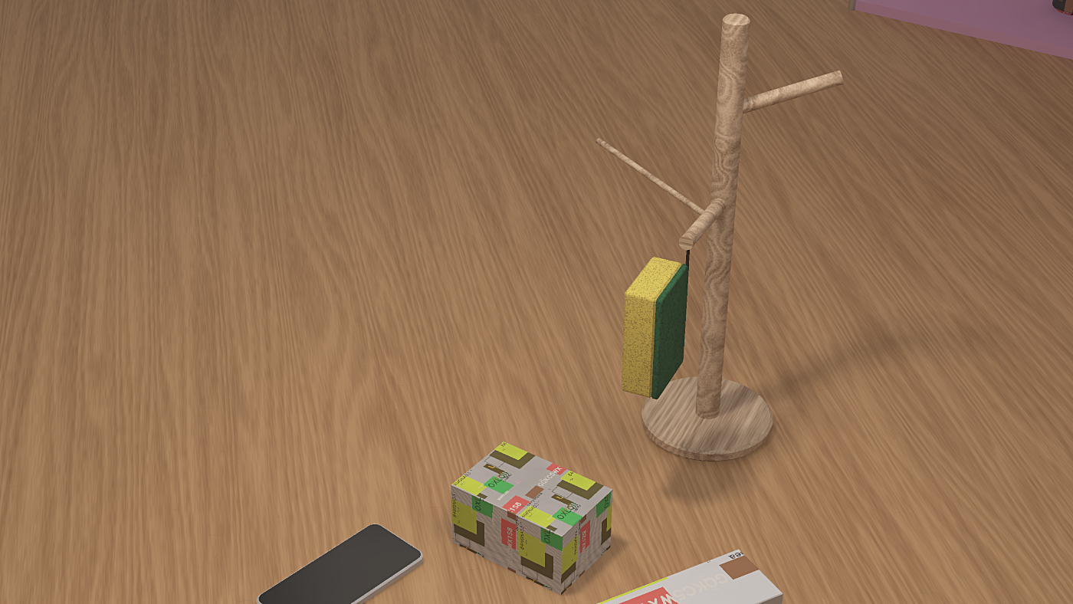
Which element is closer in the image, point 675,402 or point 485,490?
point 485,490

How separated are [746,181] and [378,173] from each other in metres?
0.485

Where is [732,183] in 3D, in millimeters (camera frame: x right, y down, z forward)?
(183, -111, 1519)

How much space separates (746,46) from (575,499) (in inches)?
17.08

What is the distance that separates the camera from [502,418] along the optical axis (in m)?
1.685

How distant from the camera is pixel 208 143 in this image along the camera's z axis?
7.279ft

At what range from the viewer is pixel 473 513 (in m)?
1.480

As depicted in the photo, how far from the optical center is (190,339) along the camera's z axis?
180.8cm

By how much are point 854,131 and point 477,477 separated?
3.282ft

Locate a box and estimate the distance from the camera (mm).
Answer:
[532,517], 1441 mm

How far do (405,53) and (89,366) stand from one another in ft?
2.941

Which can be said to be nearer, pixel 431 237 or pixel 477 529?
pixel 477 529

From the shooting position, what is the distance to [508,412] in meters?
1.693

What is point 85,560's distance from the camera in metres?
1.494

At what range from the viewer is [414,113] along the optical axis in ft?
7.557

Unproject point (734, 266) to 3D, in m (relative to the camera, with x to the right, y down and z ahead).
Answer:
(0.238, -0.043, 1.947)

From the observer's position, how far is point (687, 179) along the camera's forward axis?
213.5 cm

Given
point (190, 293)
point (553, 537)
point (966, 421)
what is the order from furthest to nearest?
point (190, 293) > point (966, 421) > point (553, 537)
